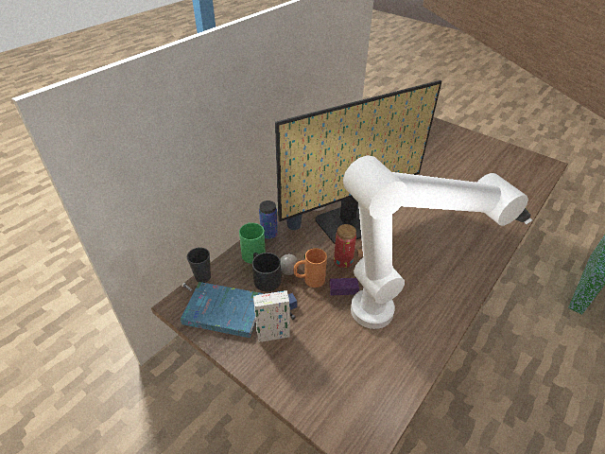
1. Okay, the mug near [251, 244] versus pixel [385, 297]: which one's closer to the camera?
Pixel [385, 297]
2. How far does the camera sit from the jar near [344, 246]?
Approx. 1.34 m
3. Let me know the depth of the monitor near [343, 140].
Approx. 1.30 m
4. Distance of the ball near [288, 264] from camera < 0.7 m?
No
